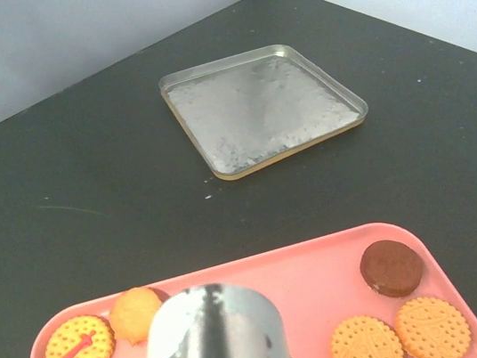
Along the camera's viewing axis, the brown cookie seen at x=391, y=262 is 289 mm out.
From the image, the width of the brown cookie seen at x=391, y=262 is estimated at 43 mm.
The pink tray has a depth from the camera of 304 mm.
